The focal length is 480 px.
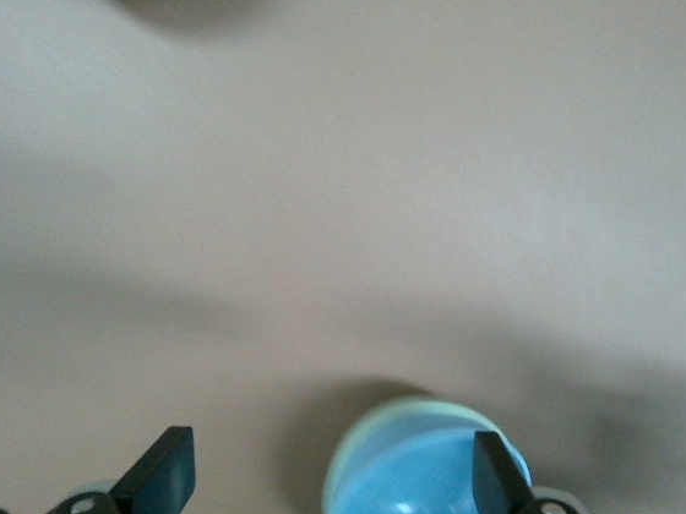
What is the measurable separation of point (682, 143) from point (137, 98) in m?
0.384

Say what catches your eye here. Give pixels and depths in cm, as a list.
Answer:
- green bowl [358, 449]: 29.7 cm

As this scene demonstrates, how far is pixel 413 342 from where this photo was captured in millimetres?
344

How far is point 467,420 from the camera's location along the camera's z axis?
0.293 metres

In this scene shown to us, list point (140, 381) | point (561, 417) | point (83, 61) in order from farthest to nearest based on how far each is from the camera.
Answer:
1. point (561, 417)
2. point (140, 381)
3. point (83, 61)

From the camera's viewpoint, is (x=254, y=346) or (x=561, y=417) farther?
(x=561, y=417)

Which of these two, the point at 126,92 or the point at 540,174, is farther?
the point at 540,174

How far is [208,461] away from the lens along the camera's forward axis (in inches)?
13.42

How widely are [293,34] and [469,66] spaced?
4.69 inches

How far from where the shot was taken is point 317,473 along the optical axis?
350mm

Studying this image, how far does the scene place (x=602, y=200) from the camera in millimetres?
345

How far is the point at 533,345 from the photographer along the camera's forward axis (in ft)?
1.161

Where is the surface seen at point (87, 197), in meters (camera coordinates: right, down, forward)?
(-0.163, -0.038, 0.311)

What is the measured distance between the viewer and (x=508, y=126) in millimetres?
331

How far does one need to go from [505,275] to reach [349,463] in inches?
6.76

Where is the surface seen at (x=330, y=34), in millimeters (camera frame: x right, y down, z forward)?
(-8, -143, 312)

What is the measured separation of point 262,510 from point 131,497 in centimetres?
27.0

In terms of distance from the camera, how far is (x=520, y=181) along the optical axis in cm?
33.7
